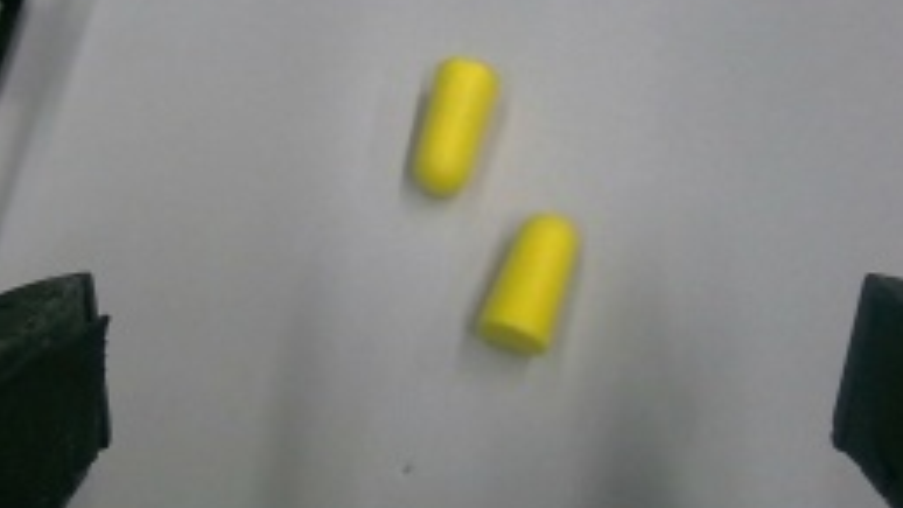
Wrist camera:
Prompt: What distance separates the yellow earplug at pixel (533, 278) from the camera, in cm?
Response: 12.8 cm

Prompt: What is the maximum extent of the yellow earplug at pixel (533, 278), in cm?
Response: 2.5 cm

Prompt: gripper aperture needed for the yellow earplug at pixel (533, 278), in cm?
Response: 1.1 cm

